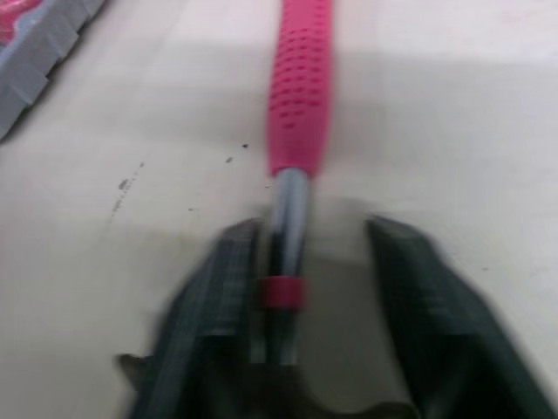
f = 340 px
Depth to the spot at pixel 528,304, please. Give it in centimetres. 8.8 cm.
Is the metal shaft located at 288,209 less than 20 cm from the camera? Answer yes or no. Yes.
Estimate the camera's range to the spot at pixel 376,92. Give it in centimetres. 12.1 cm.
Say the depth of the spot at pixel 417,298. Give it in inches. 2.7 in.
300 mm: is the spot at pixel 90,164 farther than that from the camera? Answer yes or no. No.
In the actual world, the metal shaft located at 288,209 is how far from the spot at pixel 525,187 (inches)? 2.8 in.
